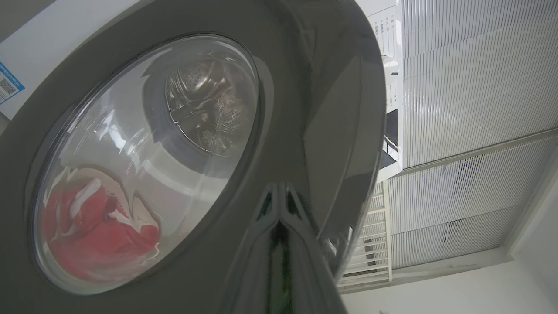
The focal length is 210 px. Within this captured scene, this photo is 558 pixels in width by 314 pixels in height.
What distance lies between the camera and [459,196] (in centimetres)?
202.1

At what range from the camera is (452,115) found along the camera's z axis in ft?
5.118

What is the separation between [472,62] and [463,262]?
7.919 feet

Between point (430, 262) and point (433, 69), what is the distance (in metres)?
2.455

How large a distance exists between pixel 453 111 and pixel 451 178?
0.678 metres

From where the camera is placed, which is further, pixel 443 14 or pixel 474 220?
pixel 474 220

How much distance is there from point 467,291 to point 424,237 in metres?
0.752

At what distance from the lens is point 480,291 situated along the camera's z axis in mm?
2222

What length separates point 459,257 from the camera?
2579 millimetres

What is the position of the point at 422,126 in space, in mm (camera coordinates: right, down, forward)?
(1085, -326, 1619)

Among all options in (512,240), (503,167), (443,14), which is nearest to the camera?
(443,14)

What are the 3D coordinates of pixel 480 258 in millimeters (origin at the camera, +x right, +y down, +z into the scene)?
(2415, 1100, 2479)

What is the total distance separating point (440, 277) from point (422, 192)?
4.395ft

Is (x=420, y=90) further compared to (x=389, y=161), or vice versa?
(x=420, y=90)

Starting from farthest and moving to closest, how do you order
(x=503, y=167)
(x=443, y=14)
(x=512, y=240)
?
(x=512, y=240) → (x=503, y=167) → (x=443, y=14)

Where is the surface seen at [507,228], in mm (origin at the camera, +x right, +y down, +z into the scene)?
(2584, 689, 2310)

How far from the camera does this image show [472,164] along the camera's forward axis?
1793 mm

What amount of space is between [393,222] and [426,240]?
1.966 feet

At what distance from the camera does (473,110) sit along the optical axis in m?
1.529

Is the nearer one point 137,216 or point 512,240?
point 137,216

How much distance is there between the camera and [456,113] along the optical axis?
155.1 centimetres

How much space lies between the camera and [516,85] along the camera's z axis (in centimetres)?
141.1

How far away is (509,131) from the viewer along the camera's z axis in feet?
5.304
